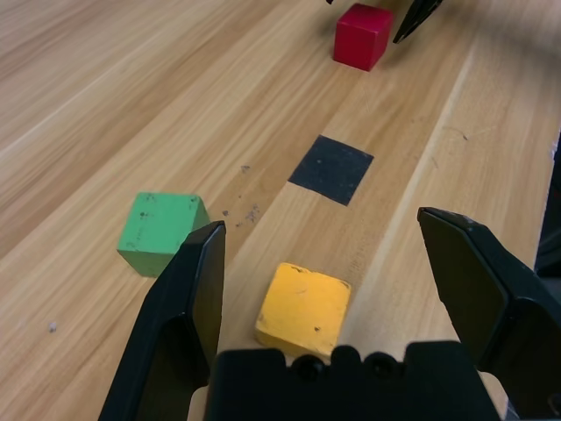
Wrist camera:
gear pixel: Not in the image
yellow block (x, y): column 302, row 307
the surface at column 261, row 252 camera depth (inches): 9.0
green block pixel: column 162, row 230
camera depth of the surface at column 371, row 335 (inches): 7.7
